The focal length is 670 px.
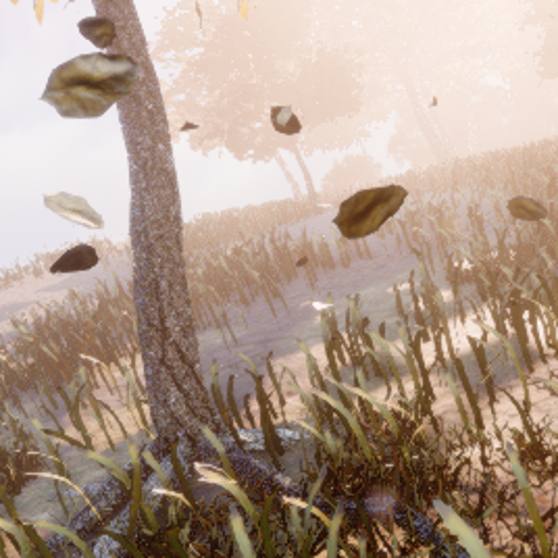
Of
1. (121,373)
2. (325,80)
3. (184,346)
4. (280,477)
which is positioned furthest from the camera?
(325,80)

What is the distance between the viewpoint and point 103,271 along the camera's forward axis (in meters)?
35.5

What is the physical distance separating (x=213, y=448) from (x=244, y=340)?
6193mm

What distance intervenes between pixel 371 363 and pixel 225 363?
12.7ft

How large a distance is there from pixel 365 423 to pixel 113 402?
5.88 m

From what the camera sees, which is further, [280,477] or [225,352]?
[225,352]

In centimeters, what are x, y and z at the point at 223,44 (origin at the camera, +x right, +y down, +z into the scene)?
(-249, -1226, 3845)

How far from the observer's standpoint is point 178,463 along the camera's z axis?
21.1 ft

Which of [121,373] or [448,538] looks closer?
[448,538]

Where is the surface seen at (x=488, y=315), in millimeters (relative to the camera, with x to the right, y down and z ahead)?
(3114, 553, 9489)

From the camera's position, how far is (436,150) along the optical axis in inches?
1855

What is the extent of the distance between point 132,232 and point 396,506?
3.90m

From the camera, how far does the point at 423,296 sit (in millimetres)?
10573

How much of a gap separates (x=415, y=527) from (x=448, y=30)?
53575mm

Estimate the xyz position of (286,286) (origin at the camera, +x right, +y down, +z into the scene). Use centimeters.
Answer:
(29, 25, 1677)

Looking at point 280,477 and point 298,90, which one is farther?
point 298,90

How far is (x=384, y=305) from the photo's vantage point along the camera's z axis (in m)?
12.0

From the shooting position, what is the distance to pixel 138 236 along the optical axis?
696 cm

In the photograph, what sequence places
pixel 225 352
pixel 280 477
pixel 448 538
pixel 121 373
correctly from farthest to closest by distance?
pixel 121 373
pixel 225 352
pixel 280 477
pixel 448 538

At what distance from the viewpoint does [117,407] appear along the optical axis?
37.7ft

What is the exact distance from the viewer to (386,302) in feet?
39.8

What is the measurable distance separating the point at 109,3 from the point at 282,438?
4.57 metres

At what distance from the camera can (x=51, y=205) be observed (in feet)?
14.8
